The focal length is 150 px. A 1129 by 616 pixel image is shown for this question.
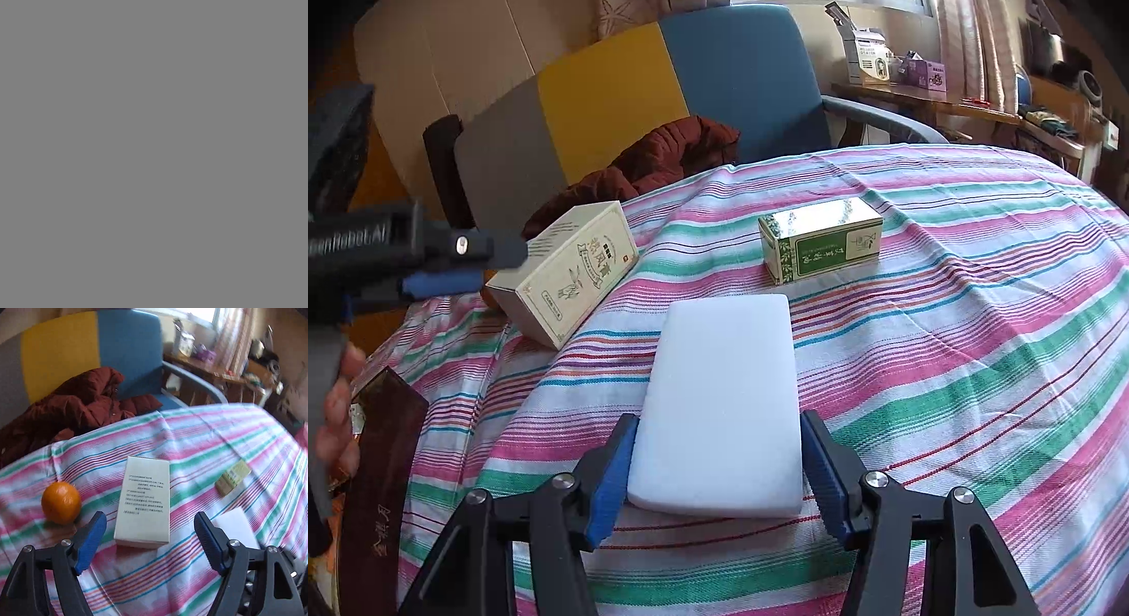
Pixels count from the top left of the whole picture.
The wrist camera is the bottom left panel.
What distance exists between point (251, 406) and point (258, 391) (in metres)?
1.105

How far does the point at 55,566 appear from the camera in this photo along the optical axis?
0.145 ft

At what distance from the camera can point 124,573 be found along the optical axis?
0.124 metres

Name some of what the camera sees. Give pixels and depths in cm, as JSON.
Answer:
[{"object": "tall beige carton", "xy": [143, 501], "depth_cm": 13.3}, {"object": "round orange", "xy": [61, 503], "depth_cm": 13.2}]

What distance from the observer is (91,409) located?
0.358 metres

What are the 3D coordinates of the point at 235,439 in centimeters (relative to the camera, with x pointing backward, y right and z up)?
(-32.4, 20.6, 6.2)

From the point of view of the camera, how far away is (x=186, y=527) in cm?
16.1

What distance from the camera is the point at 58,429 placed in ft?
1.068

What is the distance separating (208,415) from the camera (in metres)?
0.366

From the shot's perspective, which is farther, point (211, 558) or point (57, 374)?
point (57, 374)

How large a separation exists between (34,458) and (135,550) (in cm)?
23.3

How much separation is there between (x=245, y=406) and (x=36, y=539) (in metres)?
0.760

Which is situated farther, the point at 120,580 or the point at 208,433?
the point at 208,433

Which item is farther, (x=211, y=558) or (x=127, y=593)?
(x=127, y=593)

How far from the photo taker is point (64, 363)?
0.450 metres

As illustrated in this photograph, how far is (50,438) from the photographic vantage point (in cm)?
32.6

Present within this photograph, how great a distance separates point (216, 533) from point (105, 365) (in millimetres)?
763

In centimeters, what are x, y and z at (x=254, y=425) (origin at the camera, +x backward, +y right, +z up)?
(-40.8, 34.9, 13.4)
